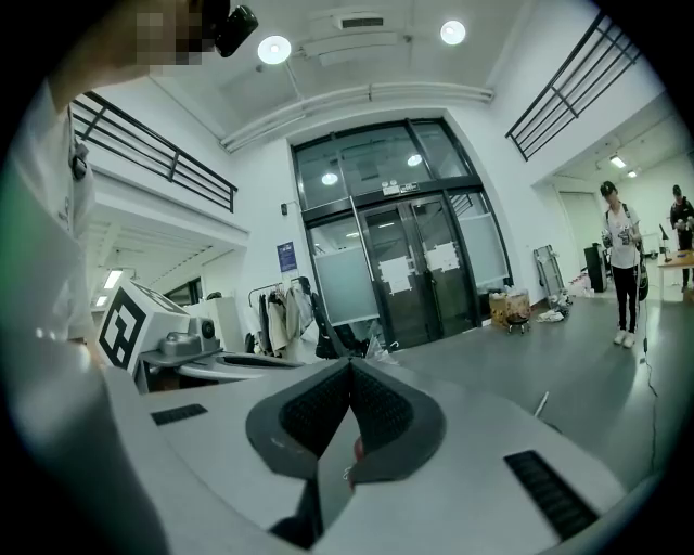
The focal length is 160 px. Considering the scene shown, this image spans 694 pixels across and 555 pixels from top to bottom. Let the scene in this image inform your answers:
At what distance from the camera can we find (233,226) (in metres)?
2.298

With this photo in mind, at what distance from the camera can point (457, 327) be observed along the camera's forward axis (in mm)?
2424

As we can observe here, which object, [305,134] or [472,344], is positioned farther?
[305,134]

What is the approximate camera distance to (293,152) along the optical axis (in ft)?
9.830

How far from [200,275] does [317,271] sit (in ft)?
8.552

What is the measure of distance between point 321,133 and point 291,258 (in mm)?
2874

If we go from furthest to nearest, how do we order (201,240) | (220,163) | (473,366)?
(220,163), (201,240), (473,366)

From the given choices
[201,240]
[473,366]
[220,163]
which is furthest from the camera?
[220,163]

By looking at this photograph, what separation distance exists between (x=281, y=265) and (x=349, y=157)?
2499 mm

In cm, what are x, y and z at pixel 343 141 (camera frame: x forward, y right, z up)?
(293.3, -13.2, 288.6)

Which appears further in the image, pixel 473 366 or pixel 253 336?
pixel 253 336

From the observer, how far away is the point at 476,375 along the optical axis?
1.290 metres

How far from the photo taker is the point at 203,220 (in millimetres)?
1810

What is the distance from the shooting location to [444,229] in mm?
2523

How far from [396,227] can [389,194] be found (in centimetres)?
58.3

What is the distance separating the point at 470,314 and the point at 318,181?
3719 millimetres

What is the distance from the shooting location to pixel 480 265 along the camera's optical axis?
8.019ft

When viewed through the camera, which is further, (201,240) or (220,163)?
(220,163)

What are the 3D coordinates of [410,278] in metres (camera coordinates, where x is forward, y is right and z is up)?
(2.545, 0.985, -0.036)

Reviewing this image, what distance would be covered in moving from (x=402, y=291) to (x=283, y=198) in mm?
2547

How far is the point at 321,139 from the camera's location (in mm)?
2974

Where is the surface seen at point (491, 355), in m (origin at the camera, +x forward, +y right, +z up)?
(1.495, 1.725, -0.961)

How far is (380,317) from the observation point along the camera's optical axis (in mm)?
2545
